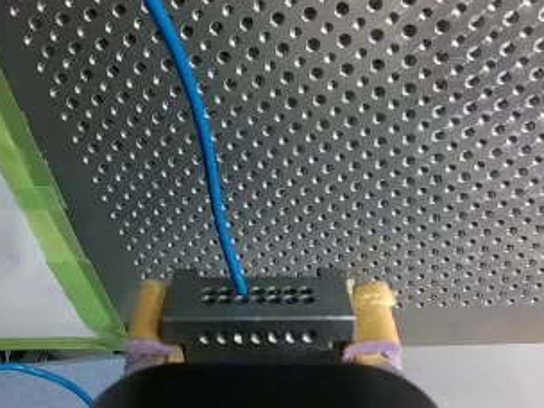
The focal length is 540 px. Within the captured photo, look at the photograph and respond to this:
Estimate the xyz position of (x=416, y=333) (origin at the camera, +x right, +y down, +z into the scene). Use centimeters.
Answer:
(14.6, 13.1, 54.6)

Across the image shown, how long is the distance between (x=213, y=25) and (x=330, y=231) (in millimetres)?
198

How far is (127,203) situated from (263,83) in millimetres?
166

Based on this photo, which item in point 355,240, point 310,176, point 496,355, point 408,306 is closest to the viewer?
point 310,176

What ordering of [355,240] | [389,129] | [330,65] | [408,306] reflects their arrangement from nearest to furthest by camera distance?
[330,65] < [389,129] < [355,240] < [408,306]

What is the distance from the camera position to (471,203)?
0.43 metres

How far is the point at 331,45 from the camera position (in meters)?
0.35

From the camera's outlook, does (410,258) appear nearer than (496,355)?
Yes

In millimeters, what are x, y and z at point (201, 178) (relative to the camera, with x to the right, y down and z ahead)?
(-58, -21, 441)

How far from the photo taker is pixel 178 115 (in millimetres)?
399

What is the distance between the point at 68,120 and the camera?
40.9 cm

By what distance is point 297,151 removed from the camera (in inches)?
16.34

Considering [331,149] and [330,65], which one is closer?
[330,65]

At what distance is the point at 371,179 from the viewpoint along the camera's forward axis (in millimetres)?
424

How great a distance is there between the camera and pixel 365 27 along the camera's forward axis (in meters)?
0.35

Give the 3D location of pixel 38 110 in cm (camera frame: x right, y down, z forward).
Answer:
(-17.6, -7.1, 40.5)

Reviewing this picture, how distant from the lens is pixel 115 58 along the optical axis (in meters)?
0.37

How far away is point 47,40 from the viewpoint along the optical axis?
14.47 inches

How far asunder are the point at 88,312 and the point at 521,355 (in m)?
0.45

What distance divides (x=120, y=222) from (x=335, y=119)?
0.21m

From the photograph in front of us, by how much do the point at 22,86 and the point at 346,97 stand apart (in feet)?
0.77

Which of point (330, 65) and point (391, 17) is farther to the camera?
point (330, 65)

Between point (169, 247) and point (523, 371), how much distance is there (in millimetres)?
394
